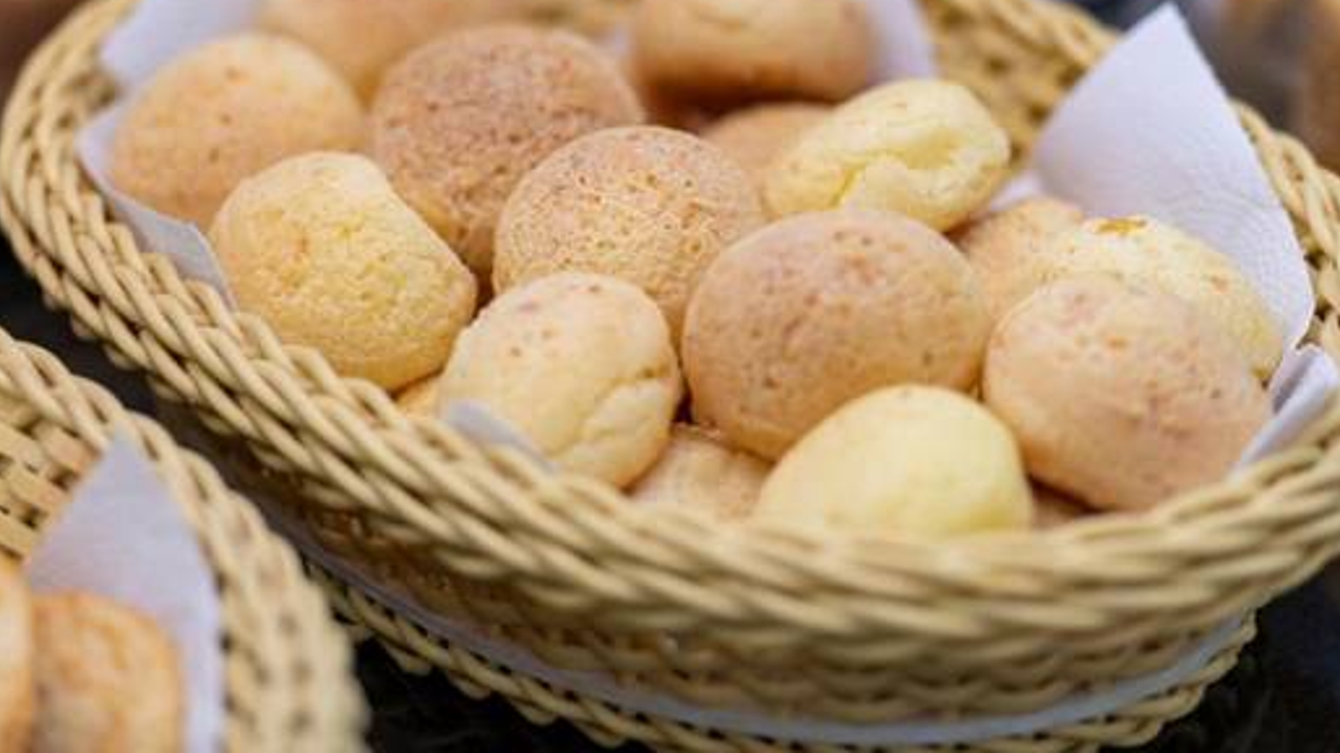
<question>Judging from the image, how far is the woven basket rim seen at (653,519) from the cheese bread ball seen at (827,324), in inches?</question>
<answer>~2.0 inches</answer>
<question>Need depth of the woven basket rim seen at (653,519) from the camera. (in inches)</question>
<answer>~19.5 inches</answer>
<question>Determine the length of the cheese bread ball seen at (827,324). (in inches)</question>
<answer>~2.1 inches</answer>
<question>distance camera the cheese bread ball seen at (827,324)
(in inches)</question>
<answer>~20.5 inches</answer>
